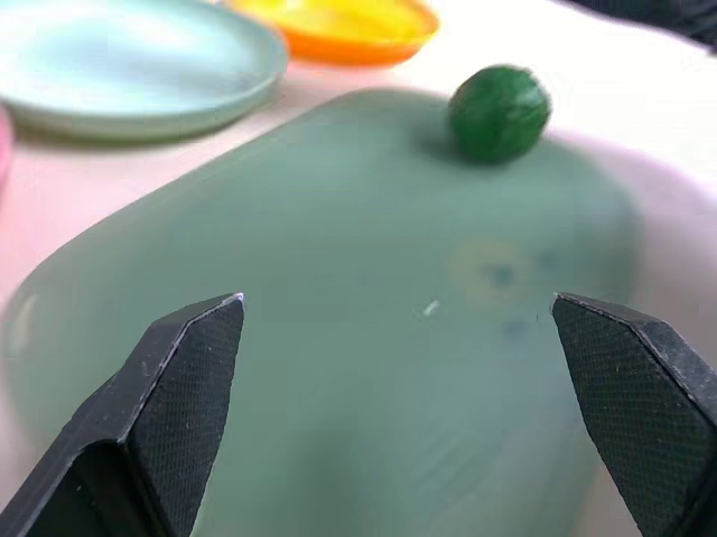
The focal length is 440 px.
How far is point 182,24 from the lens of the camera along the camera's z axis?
0.34m

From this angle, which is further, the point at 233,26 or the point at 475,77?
the point at 233,26

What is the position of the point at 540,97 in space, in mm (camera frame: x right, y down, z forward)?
(102, -97, 246)

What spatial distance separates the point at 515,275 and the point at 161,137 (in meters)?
0.20

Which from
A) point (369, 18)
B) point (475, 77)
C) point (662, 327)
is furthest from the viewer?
point (369, 18)

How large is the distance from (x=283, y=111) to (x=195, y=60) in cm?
8.6

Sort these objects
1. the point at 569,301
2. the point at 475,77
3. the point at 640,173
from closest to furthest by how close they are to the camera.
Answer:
the point at 569,301 → the point at 475,77 → the point at 640,173

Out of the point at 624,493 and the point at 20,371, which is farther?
the point at 20,371

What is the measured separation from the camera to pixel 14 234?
0.593 feet

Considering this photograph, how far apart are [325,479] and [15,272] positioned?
0.14 metres

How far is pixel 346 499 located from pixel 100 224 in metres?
0.15

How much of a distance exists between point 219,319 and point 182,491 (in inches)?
1.24

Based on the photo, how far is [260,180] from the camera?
9.06 inches

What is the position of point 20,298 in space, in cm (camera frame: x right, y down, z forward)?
(-12.5, 1.0, 16.1)

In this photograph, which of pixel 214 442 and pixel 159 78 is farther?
pixel 159 78

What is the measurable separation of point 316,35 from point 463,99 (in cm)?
15.5

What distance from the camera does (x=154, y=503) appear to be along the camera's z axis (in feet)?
0.20

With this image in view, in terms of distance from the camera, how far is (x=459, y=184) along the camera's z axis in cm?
25.3

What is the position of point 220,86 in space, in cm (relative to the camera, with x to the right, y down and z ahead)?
(-9.2, -12.3, 29.2)

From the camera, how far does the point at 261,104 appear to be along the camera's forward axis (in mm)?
287

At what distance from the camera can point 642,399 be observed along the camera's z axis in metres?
0.07

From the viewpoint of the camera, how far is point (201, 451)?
0.07 m

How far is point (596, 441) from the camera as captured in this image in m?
0.08
